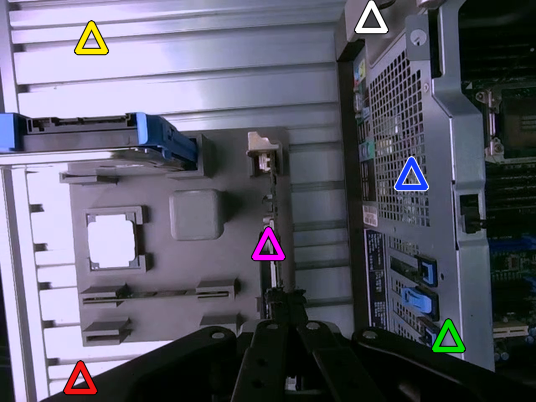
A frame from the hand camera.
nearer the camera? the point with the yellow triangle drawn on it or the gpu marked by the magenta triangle The gpu marked by the magenta triangle
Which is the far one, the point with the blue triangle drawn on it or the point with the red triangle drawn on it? The point with the red triangle drawn on it
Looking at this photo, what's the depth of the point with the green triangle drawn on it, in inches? Approximately 7 inches
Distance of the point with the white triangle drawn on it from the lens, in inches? Approximately 9 inches
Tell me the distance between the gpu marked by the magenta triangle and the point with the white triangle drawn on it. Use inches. Approximately 7 inches
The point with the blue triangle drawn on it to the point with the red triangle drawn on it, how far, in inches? Approximately 15 inches
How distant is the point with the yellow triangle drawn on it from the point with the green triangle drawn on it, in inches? Approximately 16 inches
